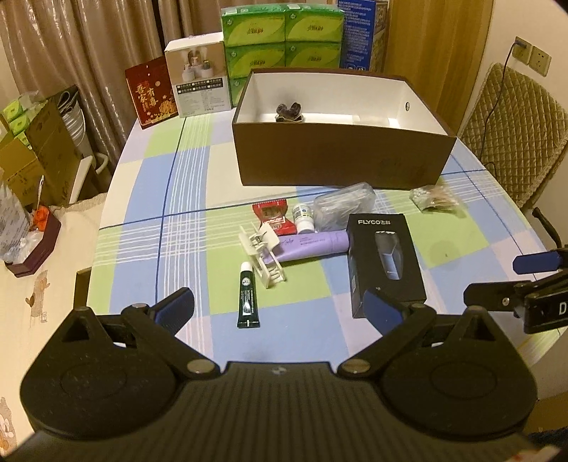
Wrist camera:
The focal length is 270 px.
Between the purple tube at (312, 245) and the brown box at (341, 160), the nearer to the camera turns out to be the purple tube.
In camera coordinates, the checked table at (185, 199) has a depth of 41.9 centimeters.
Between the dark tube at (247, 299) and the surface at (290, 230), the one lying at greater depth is the surface at (290, 230).
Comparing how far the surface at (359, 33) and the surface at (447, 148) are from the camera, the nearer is the surface at (447, 148).
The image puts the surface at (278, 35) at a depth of 46.4 centimeters.
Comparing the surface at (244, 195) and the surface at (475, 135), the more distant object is the surface at (475, 135).
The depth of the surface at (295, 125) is 33.5 centimeters.
